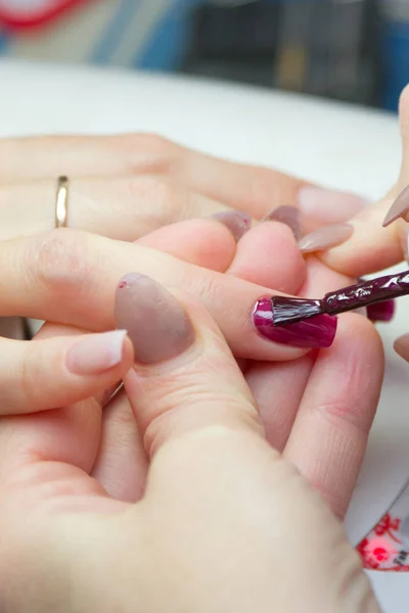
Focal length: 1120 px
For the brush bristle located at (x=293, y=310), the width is 0.2in.
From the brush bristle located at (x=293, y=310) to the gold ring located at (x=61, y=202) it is 4.0in.
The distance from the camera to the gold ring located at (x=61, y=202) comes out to 12.4in.
